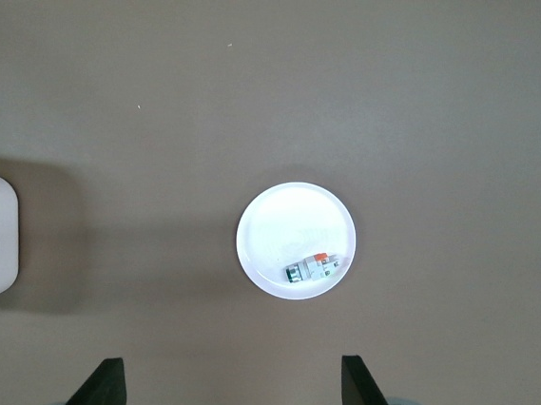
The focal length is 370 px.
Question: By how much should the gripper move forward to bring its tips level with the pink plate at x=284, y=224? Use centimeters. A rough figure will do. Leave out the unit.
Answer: 42

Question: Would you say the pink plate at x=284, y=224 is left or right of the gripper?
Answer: right

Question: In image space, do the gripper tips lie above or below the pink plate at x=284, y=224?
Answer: below

